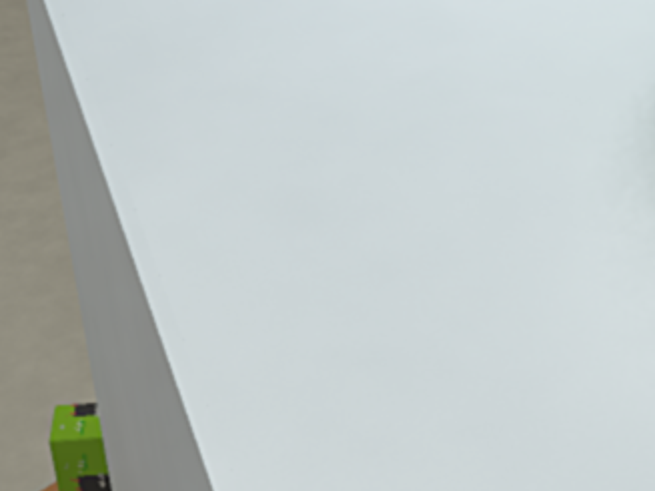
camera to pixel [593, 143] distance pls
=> about 31.7 cm
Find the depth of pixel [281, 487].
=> about 22.7 cm
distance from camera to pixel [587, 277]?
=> about 27.3 cm
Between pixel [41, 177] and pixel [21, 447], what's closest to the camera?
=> pixel [21, 447]
